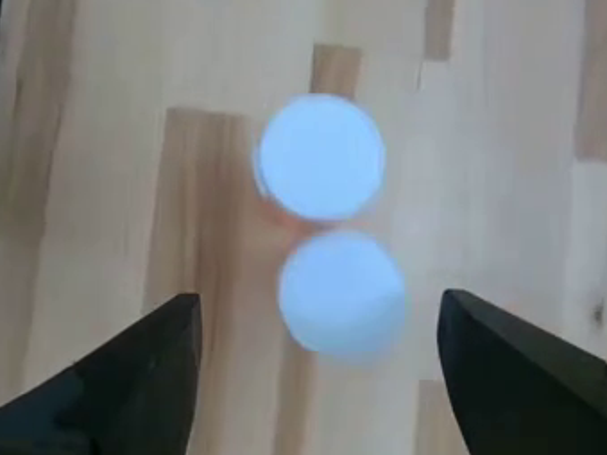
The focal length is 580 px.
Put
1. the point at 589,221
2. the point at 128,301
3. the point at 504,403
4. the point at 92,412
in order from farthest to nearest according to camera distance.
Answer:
the point at 589,221 → the point at 128,301 → the point at 504,403 → the point at 92,412

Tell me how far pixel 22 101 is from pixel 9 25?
0.024 meters

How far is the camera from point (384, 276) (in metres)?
0.119

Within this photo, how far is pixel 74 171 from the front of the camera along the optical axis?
0.558ft

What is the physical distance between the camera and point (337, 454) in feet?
0.578

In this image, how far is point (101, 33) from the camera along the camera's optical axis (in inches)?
6.83

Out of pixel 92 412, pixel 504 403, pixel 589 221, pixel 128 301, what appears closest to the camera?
pixel 92 412

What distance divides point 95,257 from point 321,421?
8.4 cm

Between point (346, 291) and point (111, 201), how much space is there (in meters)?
0.088

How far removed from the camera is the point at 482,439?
9.1 centimetres

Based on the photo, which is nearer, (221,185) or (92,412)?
(92,412)

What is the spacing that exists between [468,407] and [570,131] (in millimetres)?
128

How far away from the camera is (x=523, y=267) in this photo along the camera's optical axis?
0.187 meters

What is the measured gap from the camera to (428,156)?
185 millimetres

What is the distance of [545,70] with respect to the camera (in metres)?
0.191

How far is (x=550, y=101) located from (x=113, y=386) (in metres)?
0.171

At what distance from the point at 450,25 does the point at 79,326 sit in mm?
149

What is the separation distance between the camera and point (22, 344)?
16.5 centimetres

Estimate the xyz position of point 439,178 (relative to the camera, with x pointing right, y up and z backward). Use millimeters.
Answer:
(42, 16, -185)

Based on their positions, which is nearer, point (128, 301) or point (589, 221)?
point (128, 301)

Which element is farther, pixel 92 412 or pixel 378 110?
pixel 378 110

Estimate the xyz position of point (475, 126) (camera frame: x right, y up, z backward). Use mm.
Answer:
(54, 32, -187)

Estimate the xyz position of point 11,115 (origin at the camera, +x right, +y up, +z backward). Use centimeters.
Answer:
(-8.8, 3.4, -16.8)
